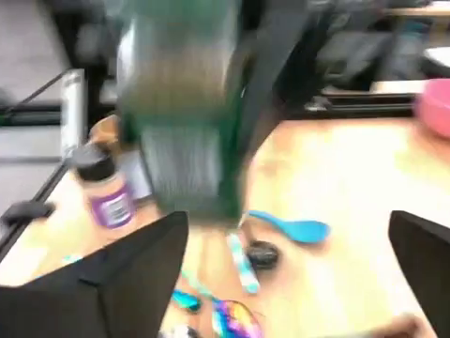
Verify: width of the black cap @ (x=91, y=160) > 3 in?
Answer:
No
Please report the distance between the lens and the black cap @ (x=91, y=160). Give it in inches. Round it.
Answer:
Approximately 12 in.
